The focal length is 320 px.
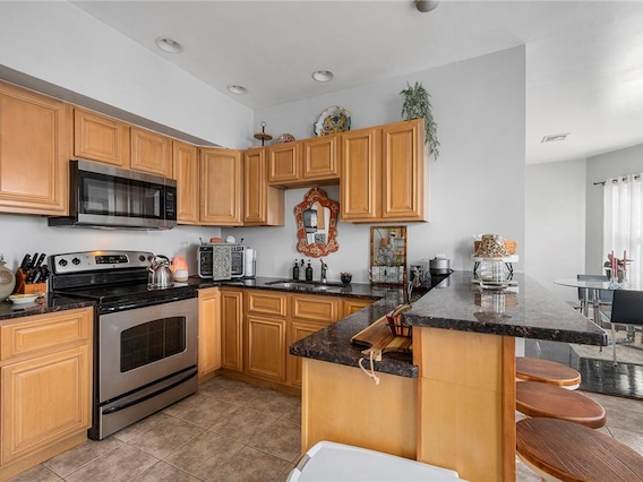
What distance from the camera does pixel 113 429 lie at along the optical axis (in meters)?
2.11

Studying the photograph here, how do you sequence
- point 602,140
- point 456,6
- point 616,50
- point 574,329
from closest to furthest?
point 574,329 → point 456,6 → point 616,50 → point 602,140

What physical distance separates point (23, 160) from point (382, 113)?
9.03 ft

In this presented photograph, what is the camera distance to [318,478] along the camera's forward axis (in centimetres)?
83

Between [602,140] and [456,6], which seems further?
[602,140]

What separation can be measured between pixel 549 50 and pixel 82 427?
430 centimetres

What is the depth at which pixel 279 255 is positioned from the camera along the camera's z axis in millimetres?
3544

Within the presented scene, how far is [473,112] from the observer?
2.68m

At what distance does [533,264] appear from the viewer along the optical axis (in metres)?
5.97

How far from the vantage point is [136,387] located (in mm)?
2230

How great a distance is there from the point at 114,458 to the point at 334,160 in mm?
2626

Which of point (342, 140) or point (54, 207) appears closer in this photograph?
point (54, 207)

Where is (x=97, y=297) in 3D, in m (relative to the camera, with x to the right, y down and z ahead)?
(-1.46, 0.36, 2.07)

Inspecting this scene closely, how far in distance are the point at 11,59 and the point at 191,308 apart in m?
1.95

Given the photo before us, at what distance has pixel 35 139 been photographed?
2.04m

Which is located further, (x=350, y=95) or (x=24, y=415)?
(x=350, y=95)

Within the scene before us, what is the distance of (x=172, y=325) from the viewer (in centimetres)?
250

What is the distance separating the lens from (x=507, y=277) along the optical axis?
215cm

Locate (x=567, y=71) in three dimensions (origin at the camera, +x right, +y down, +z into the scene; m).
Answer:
(2.21, -1.52, 2.91)

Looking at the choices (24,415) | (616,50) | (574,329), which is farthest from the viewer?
(616,50)

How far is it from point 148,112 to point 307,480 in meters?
2.81

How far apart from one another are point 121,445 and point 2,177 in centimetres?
182

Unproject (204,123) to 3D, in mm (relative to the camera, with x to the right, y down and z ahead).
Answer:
(-1145, -1145, 3114)
